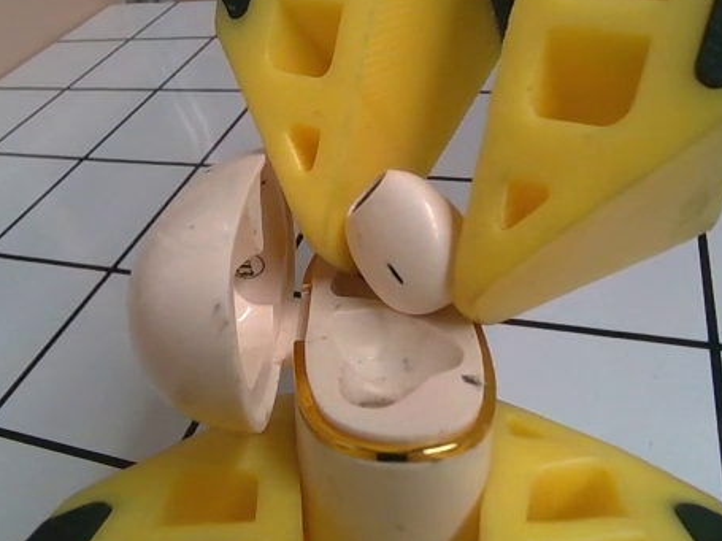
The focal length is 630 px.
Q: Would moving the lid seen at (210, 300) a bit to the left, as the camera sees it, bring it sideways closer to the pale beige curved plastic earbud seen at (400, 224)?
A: No.
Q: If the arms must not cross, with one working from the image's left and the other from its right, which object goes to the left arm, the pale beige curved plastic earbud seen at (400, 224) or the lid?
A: The lid.
